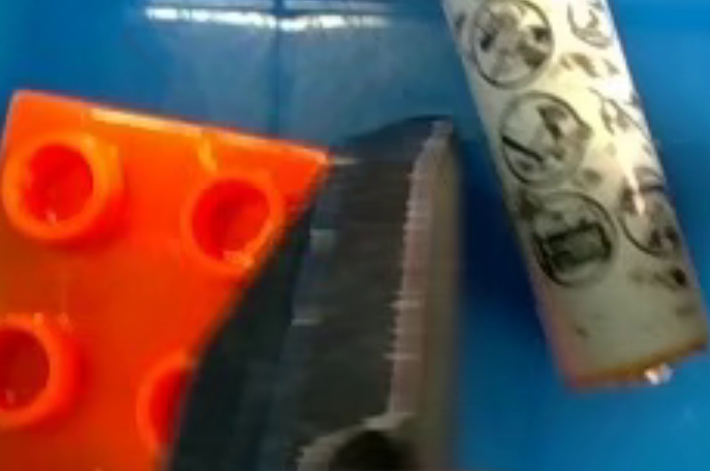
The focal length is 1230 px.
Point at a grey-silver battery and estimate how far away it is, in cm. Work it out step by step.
Location: (556, 159)
Opposite edges: (485, 135), (632, 87)
Apparent span = sqrt((632 - 485)^2 + (135 - 87)^2) = 155 px
Physical span: about 1.4 cm
Depth = focal length * physical span / apparent span = 1230 * 1.4 / 155 = 11.1 cm
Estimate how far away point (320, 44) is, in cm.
12.1
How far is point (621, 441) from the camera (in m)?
0.117
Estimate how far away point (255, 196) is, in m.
0.096
